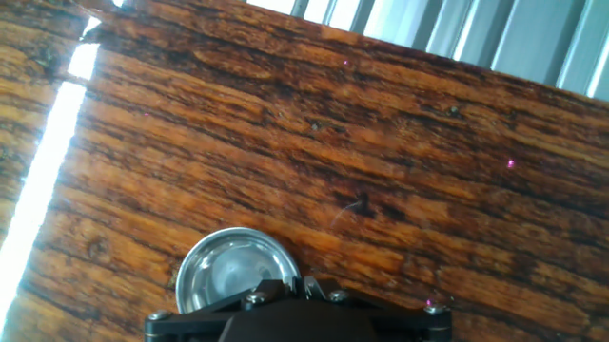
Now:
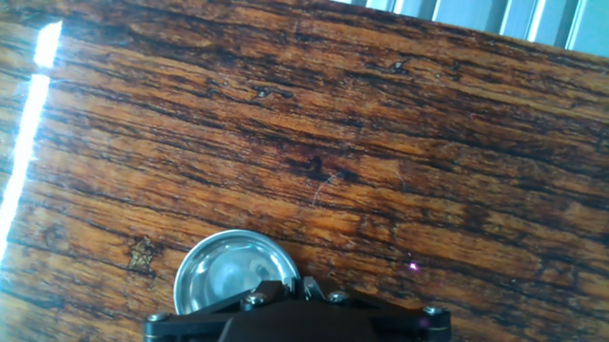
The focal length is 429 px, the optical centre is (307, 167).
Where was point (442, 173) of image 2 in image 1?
[491, 219]
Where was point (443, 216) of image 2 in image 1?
[490, 263]
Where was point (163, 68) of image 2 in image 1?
[222, 96]
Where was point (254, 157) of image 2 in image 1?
[302, 188]
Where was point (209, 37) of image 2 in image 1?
[269, 70]
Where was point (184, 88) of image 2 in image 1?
[240, 117]
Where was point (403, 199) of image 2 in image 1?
[450, 242]
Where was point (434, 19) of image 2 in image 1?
[493, 68]
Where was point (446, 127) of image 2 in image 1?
[499, 174]
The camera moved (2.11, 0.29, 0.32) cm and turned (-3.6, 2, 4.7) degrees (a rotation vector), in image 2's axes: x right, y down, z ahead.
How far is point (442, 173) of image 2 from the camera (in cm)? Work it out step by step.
In image 1: (491, 219)
Lens distortion: small
With the camera's turn undone = (491, 219) rotated by (3.6, -2, -4.7) degrees = (475, 177)
Disparity in x = 475 − 442 = 33 px
Pixels from centre = 475 − 307 = 168 px
Depth = (focal length × move right − pixels from centre × move ahead) / disparity = (429 × 2.11 − 168 × 0.32) / 33 = (905.19 − 53.76) / 33 = 851.43 / 33 = 25.8 cm
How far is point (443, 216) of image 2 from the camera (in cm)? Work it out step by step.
In image 1: (490, 263)
Lens distortion: small
With the camera's turn undone = (490, 263) rotated by (3.6, -2, -4.7) degrees = (477, 220)
Disparity in x = 477 − 443 = 34 px
Pixels from centre = 477 − 307 = 170 px
Depth = (focal length × move right − pixels from centre × move ahead) / disparity = (429 × 2.11 − 170 × 0.32) / 34 = (905.19 − 54.4) / 34 = 850.79 / 34 = 25.0 cm
